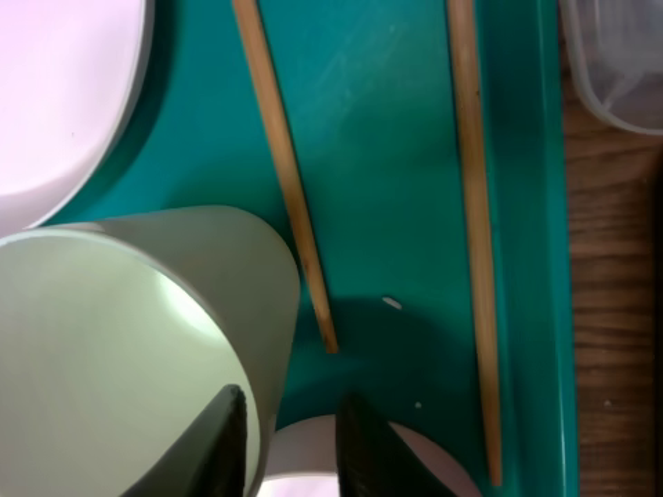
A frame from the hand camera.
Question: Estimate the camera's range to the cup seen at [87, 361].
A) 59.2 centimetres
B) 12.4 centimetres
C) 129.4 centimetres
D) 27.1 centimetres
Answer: B

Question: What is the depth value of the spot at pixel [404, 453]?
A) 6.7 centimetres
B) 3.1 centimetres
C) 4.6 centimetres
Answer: A

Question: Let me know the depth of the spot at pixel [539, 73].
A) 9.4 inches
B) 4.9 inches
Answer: B

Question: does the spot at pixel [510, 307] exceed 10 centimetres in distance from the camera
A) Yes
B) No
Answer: A

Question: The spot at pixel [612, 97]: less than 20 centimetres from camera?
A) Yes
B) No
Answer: A

